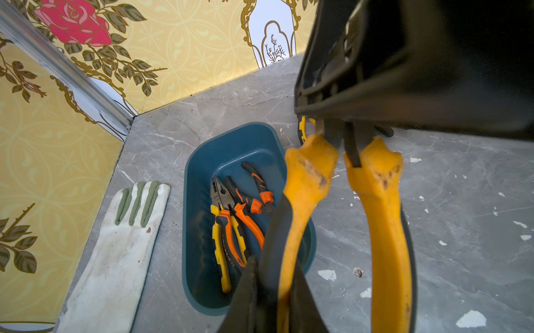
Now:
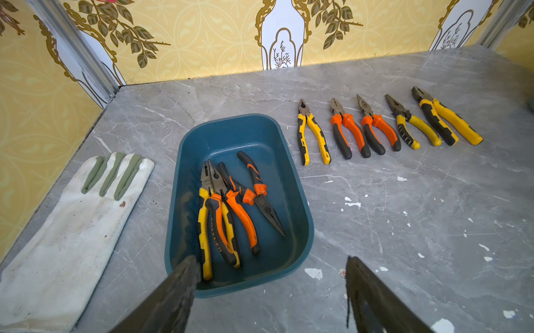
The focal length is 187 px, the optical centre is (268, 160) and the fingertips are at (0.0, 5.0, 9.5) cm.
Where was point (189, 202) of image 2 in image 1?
[202, 221]
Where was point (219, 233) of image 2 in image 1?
[230, 248]
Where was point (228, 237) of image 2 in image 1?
[240, 250]
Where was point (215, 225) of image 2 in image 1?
[226, 241]
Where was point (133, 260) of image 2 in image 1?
[163, 279]
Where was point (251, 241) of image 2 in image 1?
[263, 250]
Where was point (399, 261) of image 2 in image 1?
[417, 252]
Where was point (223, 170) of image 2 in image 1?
[229, 184]
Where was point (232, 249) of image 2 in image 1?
[244, 261]
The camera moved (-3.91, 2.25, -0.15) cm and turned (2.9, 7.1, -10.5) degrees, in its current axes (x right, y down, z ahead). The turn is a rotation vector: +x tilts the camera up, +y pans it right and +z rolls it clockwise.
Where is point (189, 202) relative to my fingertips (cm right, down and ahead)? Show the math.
Match in image 1: (202, 221)
Lens distortion: small
Corrected for the turn = (202, 221) rotated by (-2.9, -7.1, 10.5) degrees = (161, 219)
Parallax in x = 161 − 189 = -28 px
Pixels from centre = 161 − 268 = -107 px
Depth = (focal length × move right − pixels from centre × move ahead) / parallax = (187 × (-3.91) − (-107) × (-0.15)) / (-28) = (-731.17 − 16.05) / (-28) = -747.22 / (-28) = 26.7 cm
Right of the camera ≈ -11.3 cm
Down from the camera ≈ 5.6 cm
From the fingertips = (right, down, depth) − fingertips = (-11.3, 5.6, 26.7) − (0.0, 5.0, 9.5) = (-11.3, 0.6, 17.2) cm
Would closing now pinch that exact spot? no
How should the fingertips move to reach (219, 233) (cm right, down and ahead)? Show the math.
Match in image 1: (230, 248)
Lens distortion: small
Corrected for the turn = (230, 248) rotated by (-2.9, -7.1, 10.5) degrees = (186, 252)
Parallax in x = 186 − 219 = -33 px
Pixels from centre = 186 − 268 = -82 px
Depth = (focal length × move right − pixels from centre × move ahead) / parallax = (187 × (-3.91) − (-82) × (-0.15)) / (-33) = (-731.17 − 12.3) / (-33) = -743.47 / (-33) = 22.5 cm
Right of the camera ≈ -6.0 cm
Down from the camera ≈ 8.2 cm
From the fingertips = (right, down, depth) − fingertips = (-6.0, 8.2, 22.5) − (0.0, 5.0, 9.5) = (-6.0, 3.2, 13.0) cm
Would closing now pinch that exact spot? no
